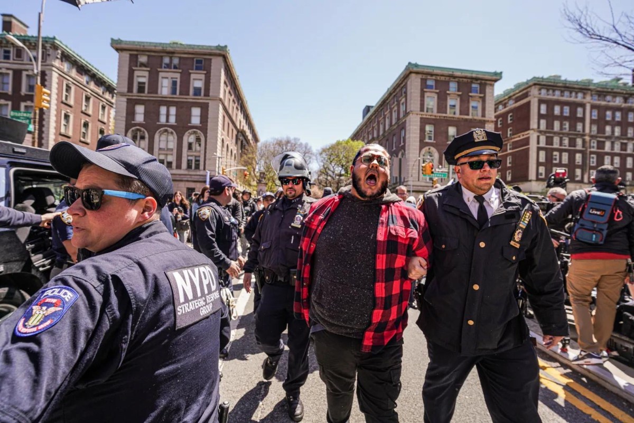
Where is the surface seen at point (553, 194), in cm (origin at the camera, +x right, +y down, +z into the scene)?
(416, -30, 573)

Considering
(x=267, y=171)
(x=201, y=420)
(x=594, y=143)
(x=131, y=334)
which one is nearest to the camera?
(x=131, y=334)

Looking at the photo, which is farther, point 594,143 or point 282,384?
point 594,143

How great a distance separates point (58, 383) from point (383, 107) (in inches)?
2341

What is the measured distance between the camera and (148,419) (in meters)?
1.06

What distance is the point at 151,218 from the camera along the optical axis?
141cm

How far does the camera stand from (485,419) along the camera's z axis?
110 inches

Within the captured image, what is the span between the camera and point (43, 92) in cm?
1114

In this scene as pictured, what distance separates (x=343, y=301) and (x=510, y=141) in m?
73.3

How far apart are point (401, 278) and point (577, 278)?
3.13 m

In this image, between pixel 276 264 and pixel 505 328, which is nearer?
pixel 505 328

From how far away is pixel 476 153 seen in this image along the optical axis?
2375mm

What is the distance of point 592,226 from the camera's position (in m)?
3.73

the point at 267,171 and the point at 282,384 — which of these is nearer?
the point at 282,384

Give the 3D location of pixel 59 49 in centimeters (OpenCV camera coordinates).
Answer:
(-2903, -1832, 3675)

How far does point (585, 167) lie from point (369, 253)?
77.6 meters

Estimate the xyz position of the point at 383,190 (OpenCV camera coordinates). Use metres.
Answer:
(0.48, -0.15, 2.36)

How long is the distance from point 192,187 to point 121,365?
4059 centimetres

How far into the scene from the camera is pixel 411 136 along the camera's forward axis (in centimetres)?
4322

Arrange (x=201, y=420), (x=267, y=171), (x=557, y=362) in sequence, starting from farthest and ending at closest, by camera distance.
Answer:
(x=267, y=171), (x=557, y=362), (x=201, y=420)

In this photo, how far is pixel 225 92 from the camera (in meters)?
42.2

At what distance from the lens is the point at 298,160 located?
3842 millimetres

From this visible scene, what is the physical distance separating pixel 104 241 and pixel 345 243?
55.7 inches
